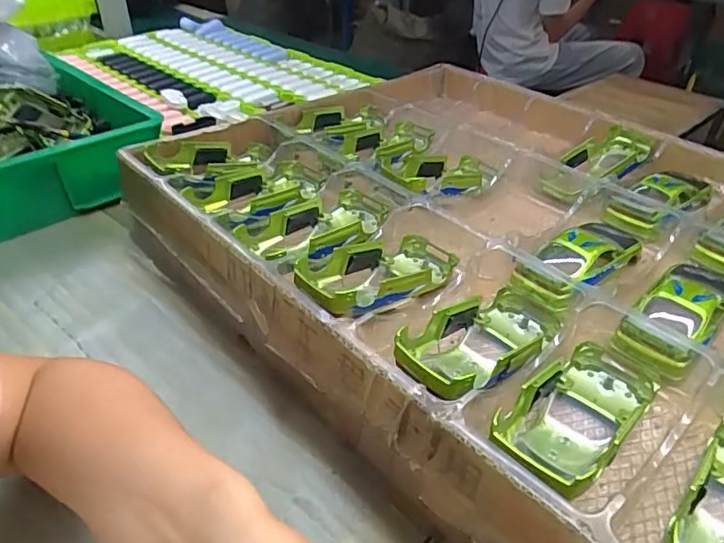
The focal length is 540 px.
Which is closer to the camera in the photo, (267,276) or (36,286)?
(267,276)

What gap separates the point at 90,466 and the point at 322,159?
37.4cm

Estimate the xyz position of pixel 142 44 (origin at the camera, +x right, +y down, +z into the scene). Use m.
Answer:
(-0.417, -0.431, 1.041)

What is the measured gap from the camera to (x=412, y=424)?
10.96 inches

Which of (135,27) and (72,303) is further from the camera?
(135,27)

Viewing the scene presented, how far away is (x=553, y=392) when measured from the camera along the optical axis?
0.323m

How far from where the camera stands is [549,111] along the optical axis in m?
0.632

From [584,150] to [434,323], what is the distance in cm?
33.5

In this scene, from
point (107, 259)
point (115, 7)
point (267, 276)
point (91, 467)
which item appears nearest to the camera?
point (91, 467)

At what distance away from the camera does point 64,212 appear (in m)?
0.582

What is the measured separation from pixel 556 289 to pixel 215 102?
24.18 inches

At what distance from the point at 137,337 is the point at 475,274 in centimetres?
27.8

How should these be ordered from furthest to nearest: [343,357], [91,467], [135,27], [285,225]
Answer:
[135,27] → [285,225] → [343,357] → [91,467]

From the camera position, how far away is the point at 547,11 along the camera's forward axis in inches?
70.42

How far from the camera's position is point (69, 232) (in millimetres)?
565

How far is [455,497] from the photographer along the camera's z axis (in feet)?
0.876

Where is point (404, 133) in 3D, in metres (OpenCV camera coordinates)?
(0.049, -0.158, 0.615)

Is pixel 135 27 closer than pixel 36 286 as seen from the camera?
No

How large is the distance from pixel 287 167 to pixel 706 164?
42.2 centimetres

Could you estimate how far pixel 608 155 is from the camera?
0.578m

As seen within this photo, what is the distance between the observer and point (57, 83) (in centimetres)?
73.8

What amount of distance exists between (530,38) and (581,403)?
1.865 metres

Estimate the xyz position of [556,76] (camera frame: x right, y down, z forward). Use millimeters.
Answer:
(730, -733, 2001)
